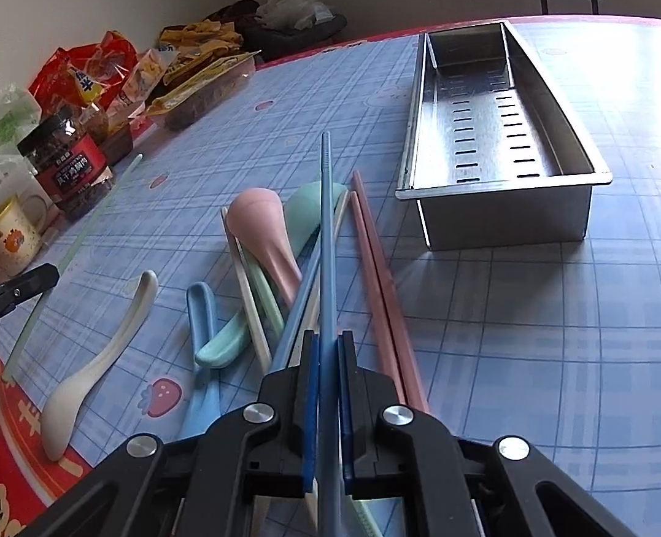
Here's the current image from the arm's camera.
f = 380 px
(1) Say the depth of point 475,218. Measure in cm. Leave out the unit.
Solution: 16.2
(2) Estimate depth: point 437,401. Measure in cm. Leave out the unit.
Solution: 13.5
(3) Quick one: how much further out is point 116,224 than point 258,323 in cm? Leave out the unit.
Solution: 18.0
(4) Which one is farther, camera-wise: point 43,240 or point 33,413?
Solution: point 43,240
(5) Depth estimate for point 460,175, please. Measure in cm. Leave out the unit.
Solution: 21.8
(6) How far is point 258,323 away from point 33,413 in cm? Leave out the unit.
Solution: 20.8
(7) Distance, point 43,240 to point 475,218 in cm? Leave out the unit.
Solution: 52.3
